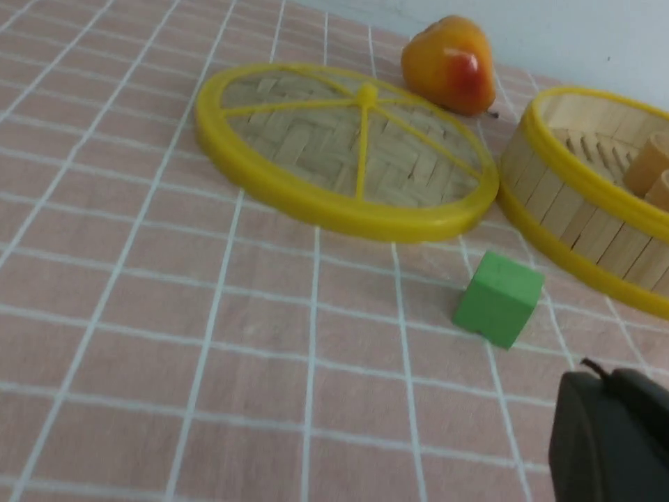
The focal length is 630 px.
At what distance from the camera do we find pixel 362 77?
50.0cm

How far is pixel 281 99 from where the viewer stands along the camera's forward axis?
17.20 inches

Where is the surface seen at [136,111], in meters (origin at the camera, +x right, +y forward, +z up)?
(-0.133, 0.431, 0.094)

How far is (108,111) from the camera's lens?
421 millimetres

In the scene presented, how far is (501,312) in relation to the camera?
328 mm

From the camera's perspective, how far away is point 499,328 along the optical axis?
333mm

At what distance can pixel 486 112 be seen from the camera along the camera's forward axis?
598mm

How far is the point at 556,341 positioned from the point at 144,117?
0.30 metres

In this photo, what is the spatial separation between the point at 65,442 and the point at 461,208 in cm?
27.3

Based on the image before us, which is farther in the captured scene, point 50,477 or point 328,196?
point 328,196

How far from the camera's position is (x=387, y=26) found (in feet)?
2.41

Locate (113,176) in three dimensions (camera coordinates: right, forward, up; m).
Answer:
(-0.126, 0.366, 0.042)

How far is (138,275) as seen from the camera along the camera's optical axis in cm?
30.8

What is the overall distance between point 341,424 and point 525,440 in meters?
0.09

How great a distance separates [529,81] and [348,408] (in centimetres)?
55.5

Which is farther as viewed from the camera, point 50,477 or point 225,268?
point 225,268

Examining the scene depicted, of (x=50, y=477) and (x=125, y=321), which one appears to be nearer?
(x=50, y=477)

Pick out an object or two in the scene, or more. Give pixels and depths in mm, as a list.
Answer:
- green cube [497,298]: 325 mm
